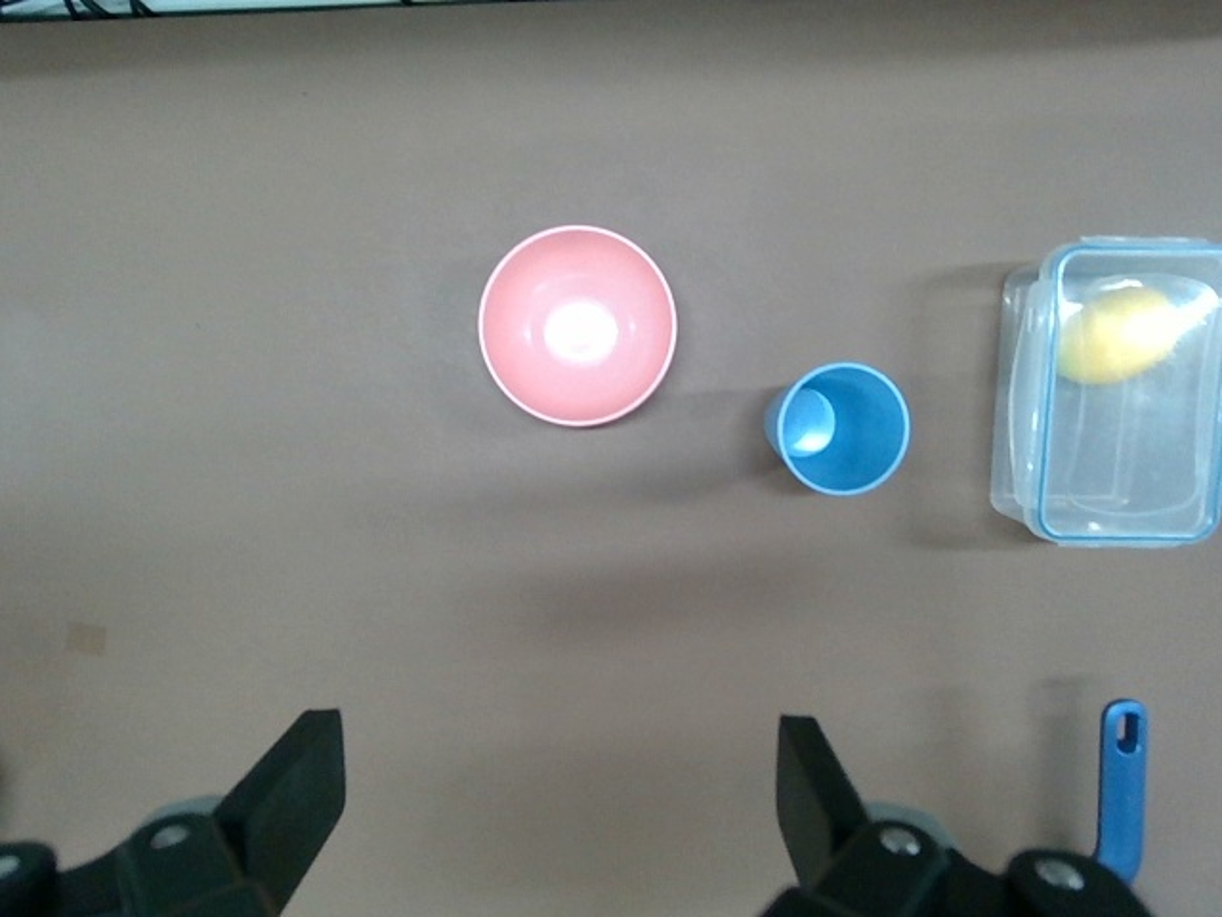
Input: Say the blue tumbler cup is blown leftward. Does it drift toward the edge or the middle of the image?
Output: The middle.
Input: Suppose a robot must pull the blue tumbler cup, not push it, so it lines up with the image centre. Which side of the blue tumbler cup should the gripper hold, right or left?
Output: Left.
